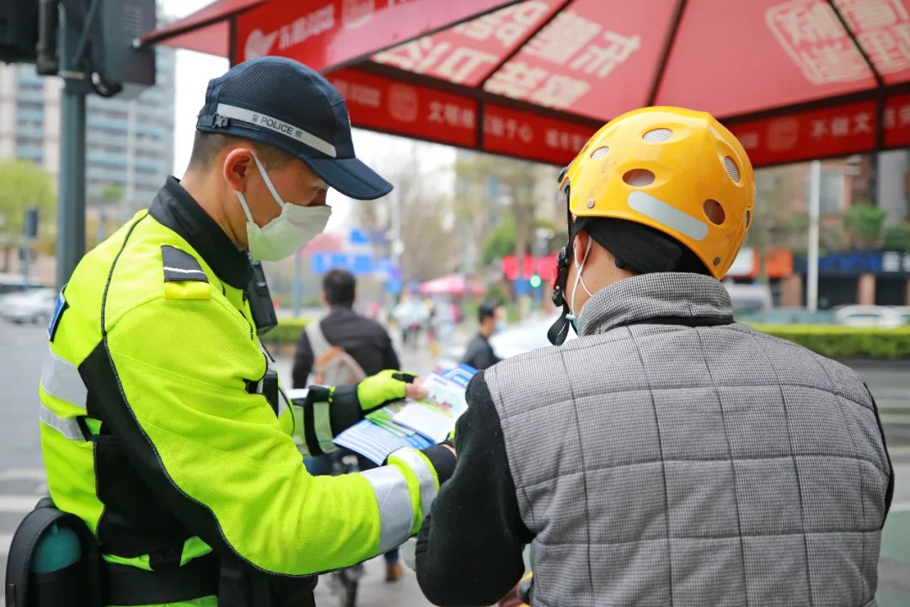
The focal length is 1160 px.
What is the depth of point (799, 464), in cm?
149.0
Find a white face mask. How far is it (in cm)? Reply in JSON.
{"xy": [282, 226], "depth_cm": 191.3}
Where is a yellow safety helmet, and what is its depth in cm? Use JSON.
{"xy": [669, 180], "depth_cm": 157.1}
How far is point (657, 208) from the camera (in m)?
1.569
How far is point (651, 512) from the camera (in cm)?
145.7
